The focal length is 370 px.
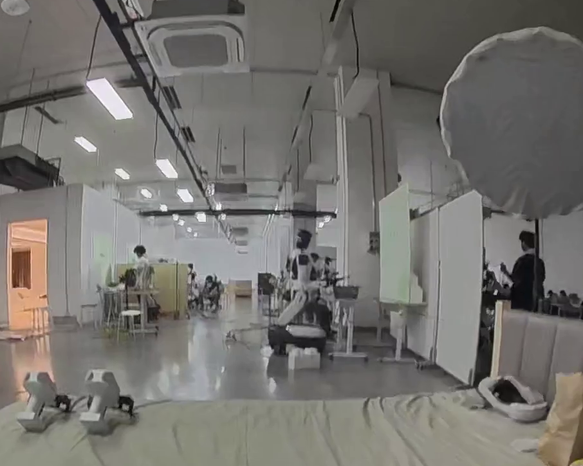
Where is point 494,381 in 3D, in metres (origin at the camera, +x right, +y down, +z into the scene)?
(0.783, 0.502, 1.171)

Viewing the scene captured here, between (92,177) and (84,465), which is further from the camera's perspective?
(92,177)

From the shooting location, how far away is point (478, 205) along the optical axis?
2.961 m

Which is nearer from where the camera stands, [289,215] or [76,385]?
[76,385]

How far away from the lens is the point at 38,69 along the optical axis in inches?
207.25

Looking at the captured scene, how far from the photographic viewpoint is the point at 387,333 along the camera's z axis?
5784 millimetres

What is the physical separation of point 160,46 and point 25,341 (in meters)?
4.793

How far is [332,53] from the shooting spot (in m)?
5.371

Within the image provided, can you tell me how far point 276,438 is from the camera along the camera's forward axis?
87.8 cm

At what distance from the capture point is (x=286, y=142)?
27.867 feet

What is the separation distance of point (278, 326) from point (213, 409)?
132.11 inches

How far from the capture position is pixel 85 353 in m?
4.086

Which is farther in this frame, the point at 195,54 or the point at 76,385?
the point at 195,54

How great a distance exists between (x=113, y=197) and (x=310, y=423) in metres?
7.814

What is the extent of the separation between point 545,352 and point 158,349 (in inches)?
177.48

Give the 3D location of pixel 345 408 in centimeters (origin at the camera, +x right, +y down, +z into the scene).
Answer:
(19.8, 58.7, 113.7)

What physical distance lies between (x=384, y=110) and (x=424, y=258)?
3.896 meters

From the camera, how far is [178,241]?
25.013 ft

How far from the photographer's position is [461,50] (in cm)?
557.3

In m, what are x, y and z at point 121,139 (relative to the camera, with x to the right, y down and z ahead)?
(-3.595, -2.227, 7.432)

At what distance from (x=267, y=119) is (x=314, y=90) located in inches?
54.82

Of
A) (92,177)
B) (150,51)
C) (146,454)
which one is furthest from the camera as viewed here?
(92,177)

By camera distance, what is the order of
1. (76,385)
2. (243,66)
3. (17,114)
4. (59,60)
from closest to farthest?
(76,385) < (243,66) < (59,60) < (17,114)
